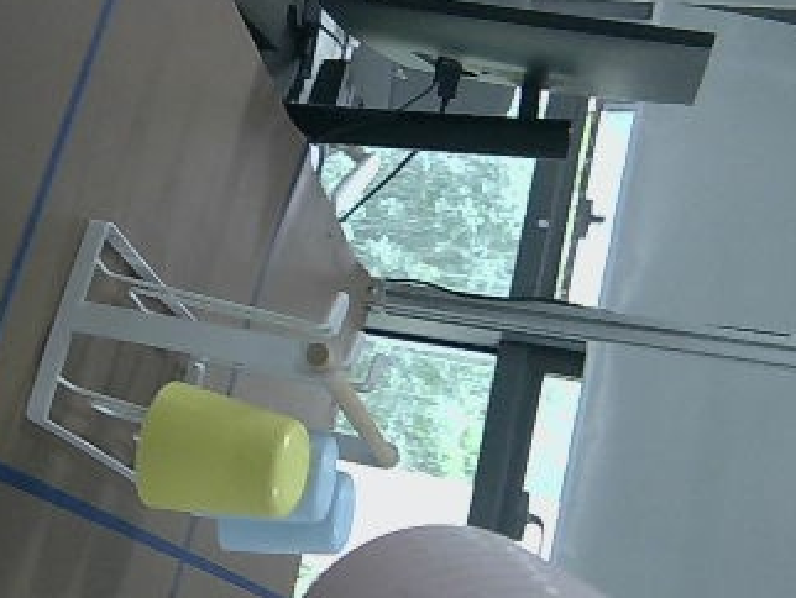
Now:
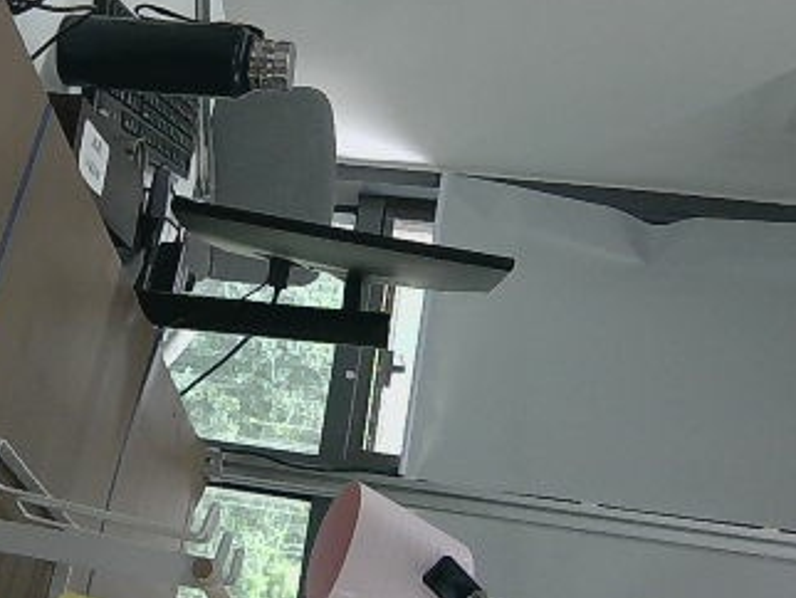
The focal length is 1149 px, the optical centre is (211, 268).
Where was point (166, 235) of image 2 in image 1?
[326, 49]
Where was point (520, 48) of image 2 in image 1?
out of view
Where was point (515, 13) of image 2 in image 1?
out of view
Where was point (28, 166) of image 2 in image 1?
out of view
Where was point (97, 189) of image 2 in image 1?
out of view
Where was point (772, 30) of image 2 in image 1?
out of view
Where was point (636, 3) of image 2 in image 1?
out of view
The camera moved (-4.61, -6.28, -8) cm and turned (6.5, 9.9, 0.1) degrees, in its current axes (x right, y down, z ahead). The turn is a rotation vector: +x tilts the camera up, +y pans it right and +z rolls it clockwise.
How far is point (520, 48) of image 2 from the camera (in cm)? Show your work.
Match in image 1: out of view, so can't triangulate
Estimated depth: about 261.8 cm
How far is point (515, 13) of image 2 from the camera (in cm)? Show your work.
Match in image 1: out of view, so can't triangulate
Estimated depth: about 250.8 cm
